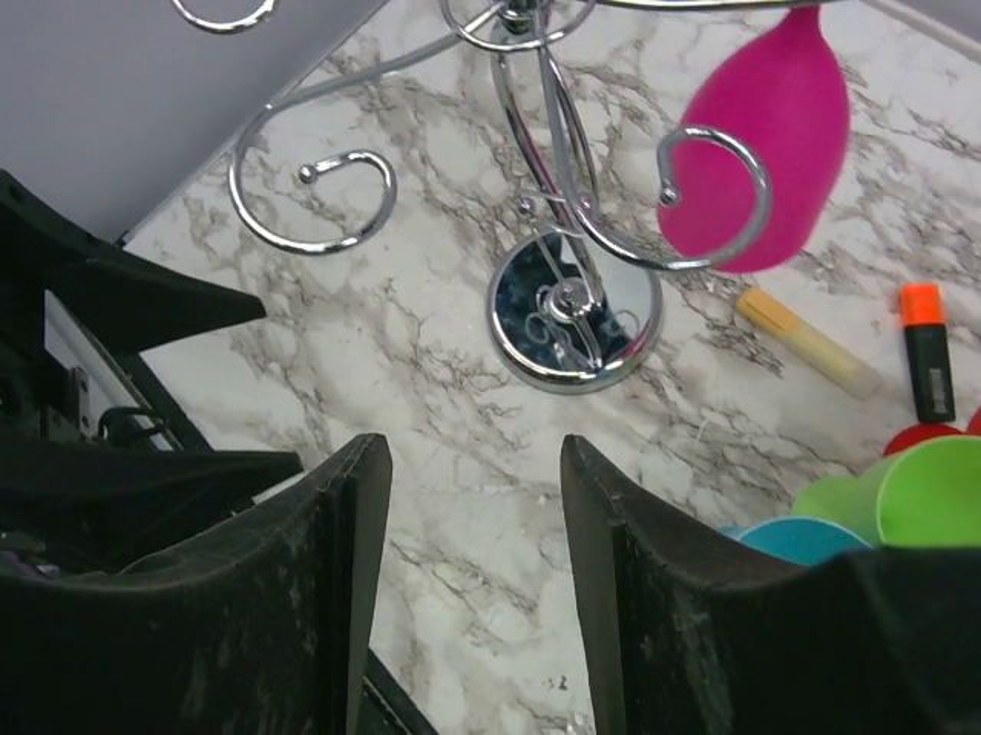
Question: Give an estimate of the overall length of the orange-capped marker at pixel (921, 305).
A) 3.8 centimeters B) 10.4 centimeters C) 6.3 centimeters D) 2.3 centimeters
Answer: B)

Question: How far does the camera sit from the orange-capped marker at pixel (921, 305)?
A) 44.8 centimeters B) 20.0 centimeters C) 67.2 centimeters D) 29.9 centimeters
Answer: A)

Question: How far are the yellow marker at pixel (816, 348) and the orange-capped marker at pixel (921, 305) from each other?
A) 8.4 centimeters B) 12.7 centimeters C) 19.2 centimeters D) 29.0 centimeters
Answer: A)

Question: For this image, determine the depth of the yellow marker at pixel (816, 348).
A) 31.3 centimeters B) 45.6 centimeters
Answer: B)

